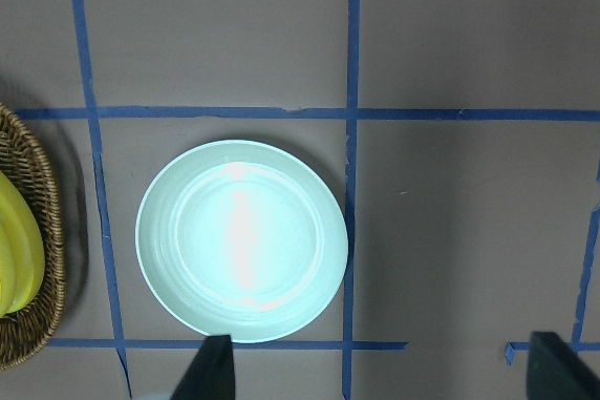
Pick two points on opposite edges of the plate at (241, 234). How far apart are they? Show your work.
True size ≈ 19.8 cm
Edges: (137, 216), (345, 264)
Size in the image = √((345 - 137)² + (264 - 216)²) = 213 px
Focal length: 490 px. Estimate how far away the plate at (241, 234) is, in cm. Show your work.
Distance = focal length × true size / size in the image = 490 × 19.8 / 213 = 45.5 cm
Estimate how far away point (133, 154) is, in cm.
45.8
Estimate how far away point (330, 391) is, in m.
0.53
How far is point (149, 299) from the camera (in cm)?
49.9
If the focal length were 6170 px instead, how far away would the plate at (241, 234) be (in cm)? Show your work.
Distance = focal length × true size / size in the image = 6170 × 19.8 / 213 = 573.5 cm
